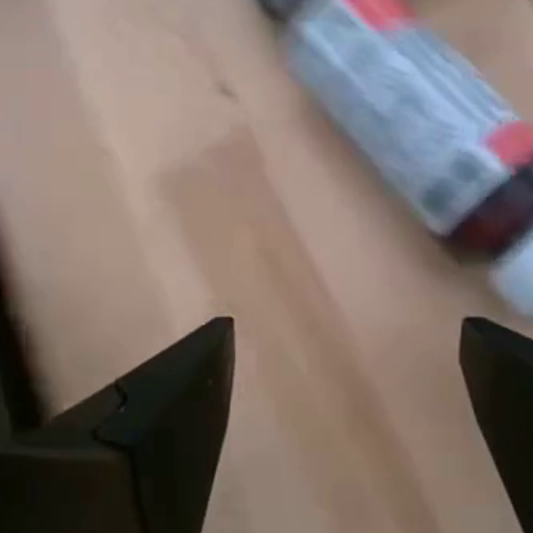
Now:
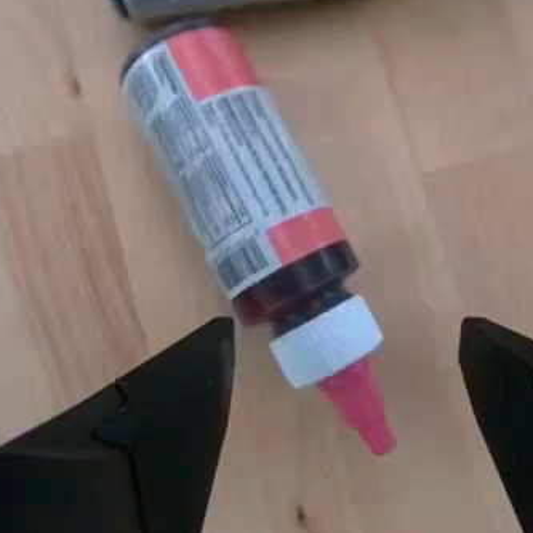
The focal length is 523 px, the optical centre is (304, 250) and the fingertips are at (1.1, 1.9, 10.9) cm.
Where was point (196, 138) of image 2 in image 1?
[382, 72]
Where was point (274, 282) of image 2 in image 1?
[495, 195]
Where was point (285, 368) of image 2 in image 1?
[511, 297]
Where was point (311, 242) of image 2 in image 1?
[524, 147]
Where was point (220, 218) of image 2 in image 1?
[422, 139]
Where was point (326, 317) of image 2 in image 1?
out of view
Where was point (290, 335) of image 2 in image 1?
[513, 258]
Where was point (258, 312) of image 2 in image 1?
[476, 237]
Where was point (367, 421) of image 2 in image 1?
out of view
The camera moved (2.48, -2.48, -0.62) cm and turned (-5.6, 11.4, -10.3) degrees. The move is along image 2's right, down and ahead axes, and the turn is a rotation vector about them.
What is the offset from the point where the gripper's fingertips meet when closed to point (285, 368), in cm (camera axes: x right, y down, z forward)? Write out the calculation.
Match in image 1: (511, 297)
Lens distortion: small
With the camera's turn undone = (511, 297) rotated by (5.6, -11.4, 10.3) degrees = (391, 270)
Shift in x = 391 - 285 = 106 px
Pixels from centre = 391 - 304 = 87 px
Depth = (focal length × move right - pixels from centre × move ahead) / shift = (523 × 2.48 - 87 × (-0.62)) / 106 = (1297.04 - (-53.94)) / 106 = 1350.98 / 106 = 12.7 cm
Right of the camera = (x - centre x) × depth / focal length = (285 - 304) × 12.7 / 523 = -0.5 cm
Down from the camera = (y - centre y) × depth / focal length = (368 - 250) × 12.7 / 523 = 2.9 cm
Offset = (right, down, depth) - fingertips = (-0.5, 2.9, 12.7) - (1.1, 1.9, 10.9) = (-1.6, 1.0, 1.8) cm
Would the fingertips close on that exact spot? maybe
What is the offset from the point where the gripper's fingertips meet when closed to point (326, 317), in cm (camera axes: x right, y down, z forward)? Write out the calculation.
Match in image 1: out of view, so can't triangulate
Estimated depth ≈ 12.5 cm
Right of the camera = (x - centre x) × depth / focal length = (326 - 304) × 12.5 / 523 = 0.5 cm
Down from the camera = (y - centre y) × depth / focal length = (317 - 250) × 12.5 / 523 = 1.6 cm
Offset = (right, down, depth) - fingertips = (0.5, 1.6, 12.5) - (1.1, 1.9, 10.9) = (-0.6, -0.3, 1.6) cm
Would the fingertips close on that exact spot? no
